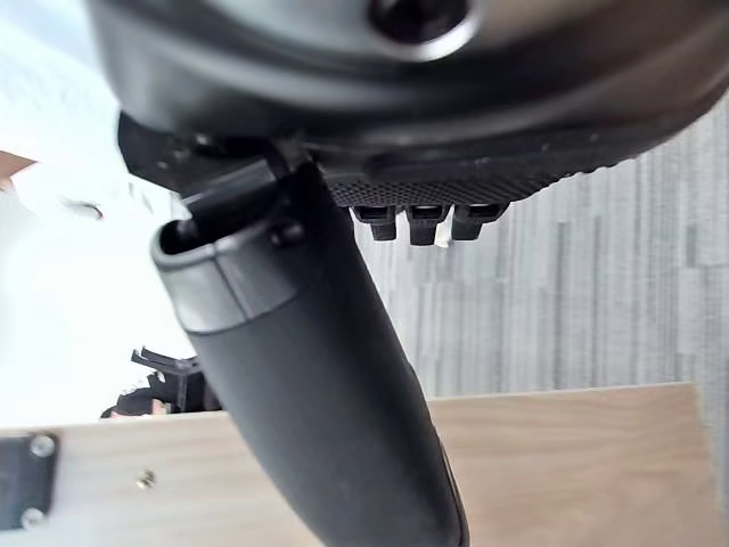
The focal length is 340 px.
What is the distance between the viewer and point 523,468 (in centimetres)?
25.8

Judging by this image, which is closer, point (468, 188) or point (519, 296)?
point (468, 188)

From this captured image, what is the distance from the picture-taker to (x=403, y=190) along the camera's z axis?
0.075 meters

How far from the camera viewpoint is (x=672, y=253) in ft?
1.963

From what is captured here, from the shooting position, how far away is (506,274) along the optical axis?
86.5 cm

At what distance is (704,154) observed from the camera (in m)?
0.570

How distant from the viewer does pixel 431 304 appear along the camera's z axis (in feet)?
3.486

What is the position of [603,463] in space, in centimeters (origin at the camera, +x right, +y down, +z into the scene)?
(19.9, 15.9, 30.0)

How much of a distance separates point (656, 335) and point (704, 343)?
65 mm

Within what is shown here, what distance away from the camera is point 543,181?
0.068 meters

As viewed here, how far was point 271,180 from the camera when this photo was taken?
0.050 m

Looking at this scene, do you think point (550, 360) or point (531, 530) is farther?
point (550, 360)

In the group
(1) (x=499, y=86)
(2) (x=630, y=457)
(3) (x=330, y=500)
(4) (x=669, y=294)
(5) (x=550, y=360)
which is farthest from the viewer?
(5) (x=550, y=360)

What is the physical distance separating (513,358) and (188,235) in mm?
884

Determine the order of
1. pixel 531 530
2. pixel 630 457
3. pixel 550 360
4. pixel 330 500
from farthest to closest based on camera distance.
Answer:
pixel 550 360, pixel 630 457, pixel 531 530, pixel 330 500

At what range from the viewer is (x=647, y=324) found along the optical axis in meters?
0.620

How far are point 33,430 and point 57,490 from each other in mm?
27

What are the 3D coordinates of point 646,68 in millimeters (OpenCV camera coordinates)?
(34, -27, 43)

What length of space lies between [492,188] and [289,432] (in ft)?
0.197

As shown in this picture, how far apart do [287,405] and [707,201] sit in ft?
2.538

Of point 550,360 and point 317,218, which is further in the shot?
point 550,360

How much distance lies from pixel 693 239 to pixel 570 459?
0.523m

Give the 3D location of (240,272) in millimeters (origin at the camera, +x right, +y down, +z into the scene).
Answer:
(-19, -1, 49)
